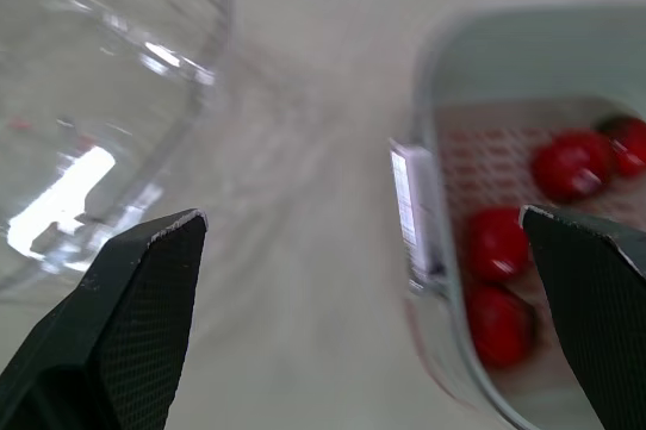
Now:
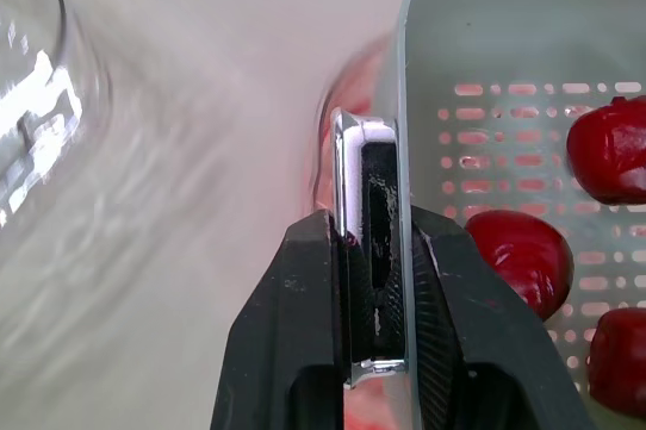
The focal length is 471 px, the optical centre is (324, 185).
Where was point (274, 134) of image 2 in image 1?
[382, 94]
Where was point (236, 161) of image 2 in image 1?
[348, 120]
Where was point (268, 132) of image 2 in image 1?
[377, 93]
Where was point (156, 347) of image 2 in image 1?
[285, 297]
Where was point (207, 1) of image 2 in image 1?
out of view
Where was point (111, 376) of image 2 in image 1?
[244, 326]
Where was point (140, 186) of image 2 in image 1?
[261, 145]
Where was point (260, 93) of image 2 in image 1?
[365, 58]
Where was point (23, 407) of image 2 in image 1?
hidden
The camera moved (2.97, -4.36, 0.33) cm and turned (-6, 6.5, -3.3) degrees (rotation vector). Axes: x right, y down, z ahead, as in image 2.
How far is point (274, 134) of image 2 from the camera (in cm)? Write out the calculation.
Same point in image 1: (382, 94)
Lens distortion: small
Without the rotation = (382, 94) rotated by (6, -6.5, 3.3) degrees = (336, 45)
Disparity in y = 45 - 134 = -89 px
Pixels from centre = 45 - 185 = -140 px
Depth = (focal length × move down - pixels from centre × move ahead) / disparity = (471 × (-4.36) - (-140) × 0.33) / (-89) = (-2053.56 - (-46.2)) / (-89) = -2007.36 / (-89) = 22.6 cm
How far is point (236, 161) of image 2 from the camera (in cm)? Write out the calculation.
Same point in image 1: (348, 120)
Lens distortion: small
Without the rotation = (348, 120) rotated by (6, -6.5, 3.3) degrees = (300, 69)
Disparity in y = 69 - 161 = -92 px
Pixels from centre = 69 - 185 = -116 px
Depth = (focal length × move down - pixels from centre × move ahead) / disparity = (471 × (-4.36) - (-116) × 0.33) / (-92) = (-2053.56 - (-38.28)) / (-92) = -2015.28 / (-92) = 21.9 cm
